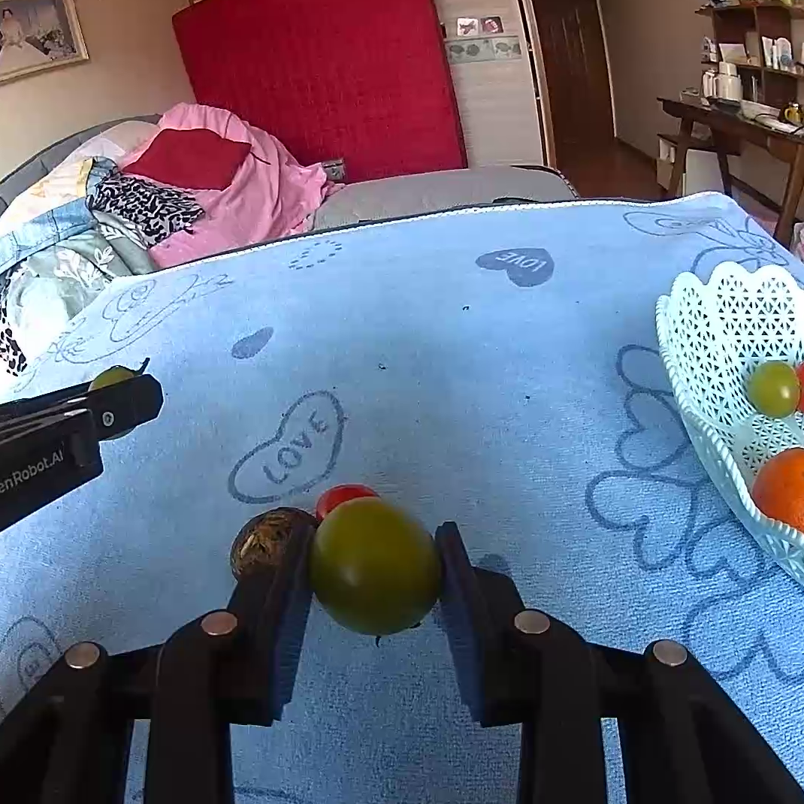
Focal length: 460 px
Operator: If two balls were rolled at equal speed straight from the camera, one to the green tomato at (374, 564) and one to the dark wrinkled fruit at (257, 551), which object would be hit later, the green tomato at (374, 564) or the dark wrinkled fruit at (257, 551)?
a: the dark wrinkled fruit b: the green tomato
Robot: a
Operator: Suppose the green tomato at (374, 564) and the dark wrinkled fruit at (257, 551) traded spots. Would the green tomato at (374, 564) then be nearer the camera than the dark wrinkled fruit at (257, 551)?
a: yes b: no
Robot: b
